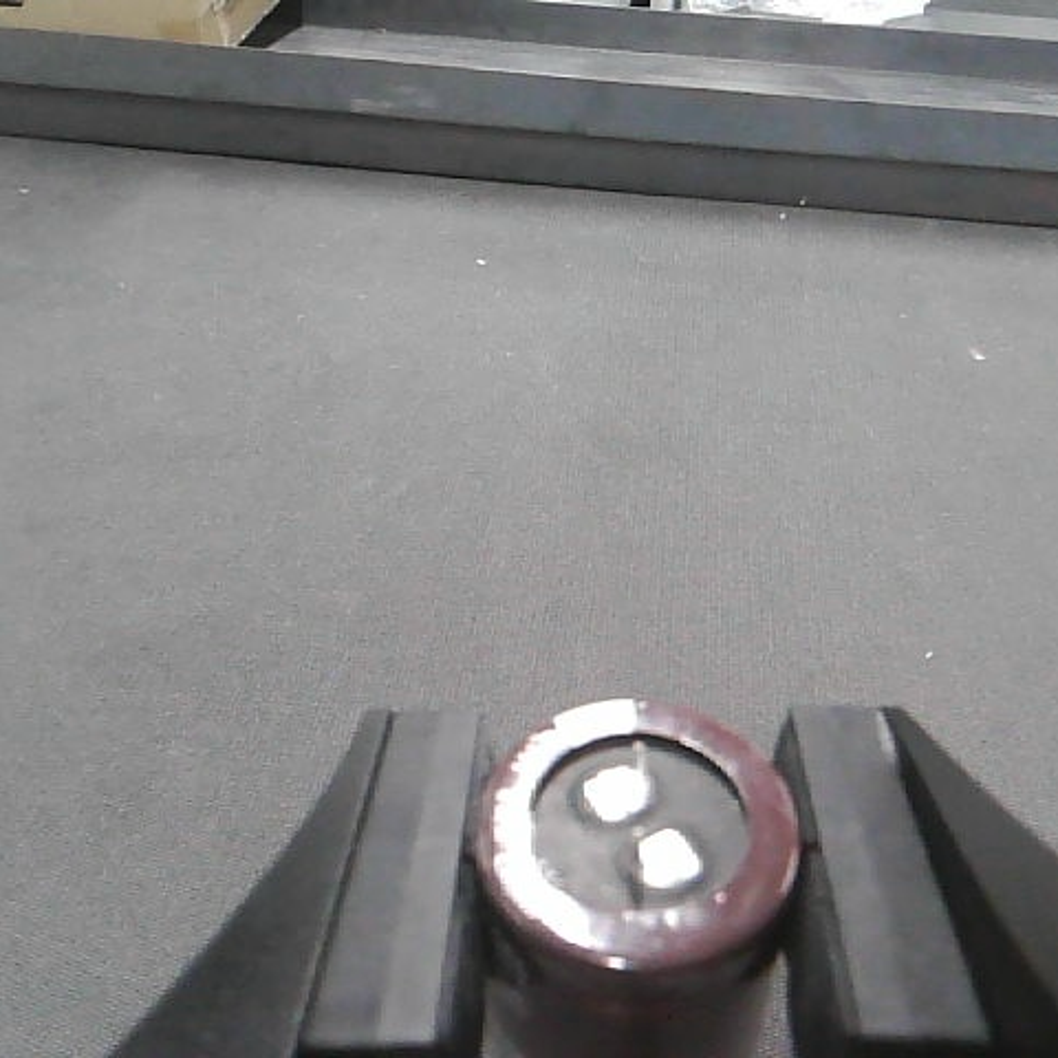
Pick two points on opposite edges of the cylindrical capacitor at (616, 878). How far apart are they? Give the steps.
True size ≈ 2.5 cm
Edges: (483, 878), (792, 878)
Size in pixels = 792 - 483 = 309 px
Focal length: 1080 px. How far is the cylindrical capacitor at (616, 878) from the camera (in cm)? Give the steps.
Depth = focal length × true size / size in pixels = 1080 × 2.5 / 309 = 8.7 cm
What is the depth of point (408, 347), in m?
0.62
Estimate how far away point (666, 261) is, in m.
0.71
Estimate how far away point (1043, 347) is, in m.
0.67
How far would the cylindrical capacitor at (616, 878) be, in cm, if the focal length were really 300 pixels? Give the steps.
Depth = focal length × true size / size in pixels = 300 × 2.5 / 309 = 2.4 cm
